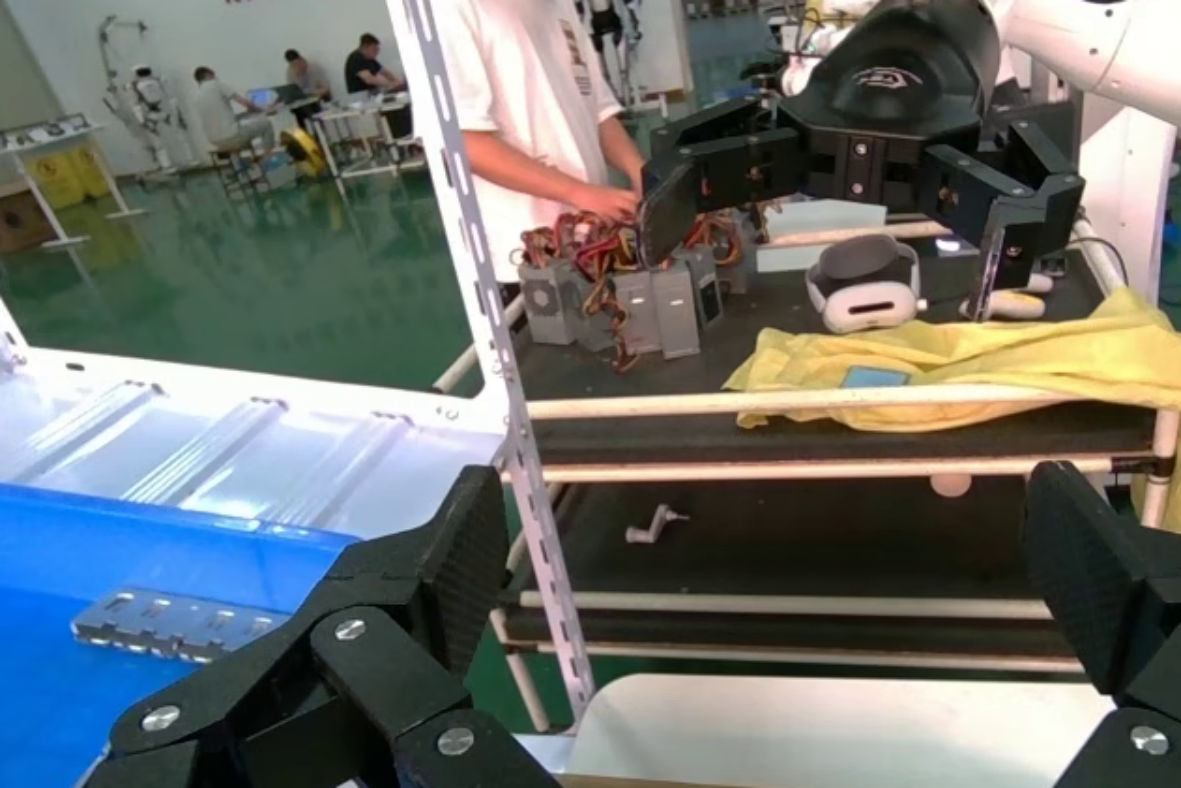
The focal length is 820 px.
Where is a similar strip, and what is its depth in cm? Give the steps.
Position in the image: (173, 622)
Endpoints: (173, 658), (185, 595)
Apparent size = sqrt((185 - 173)^2 + (658 - 595)^2) = 64 px
Physical size ≈ 3.8 cm
Distance from the camera = focal length * physical size / apparent size = 820 * 3.8 / 64 = 48.7 cm
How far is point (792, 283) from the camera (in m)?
1.69
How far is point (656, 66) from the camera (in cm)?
523.1
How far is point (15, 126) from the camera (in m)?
5.05
